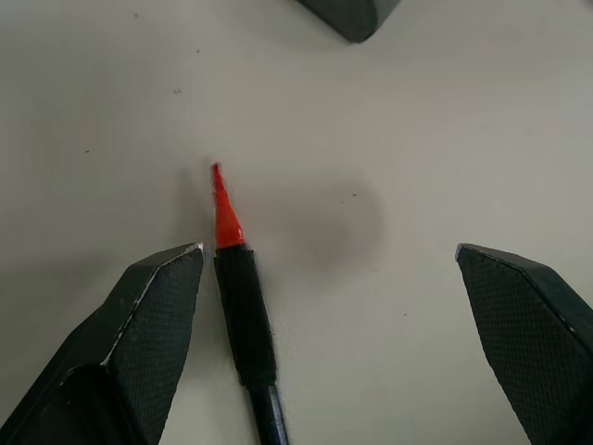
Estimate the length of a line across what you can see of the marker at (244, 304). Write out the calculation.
Physical size ≈ 1.3 cm
Edges: (223, 309), (264, 301)
Size in pixels = sqrt((264 - 223)^2 + (309 - 301)^2) = 42 px
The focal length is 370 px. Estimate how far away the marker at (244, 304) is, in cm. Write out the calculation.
Depth = focal length * physical size / size in pixels = 370 * 1.3 / 42 = 11.5 cm
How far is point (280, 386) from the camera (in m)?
0.124
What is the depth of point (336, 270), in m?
0.131
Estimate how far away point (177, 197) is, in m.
0.125
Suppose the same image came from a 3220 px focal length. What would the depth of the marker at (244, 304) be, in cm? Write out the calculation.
Depth = focal length * physical size / size in pixels = 3220 * 1.3 / 42 = 99.7 cm
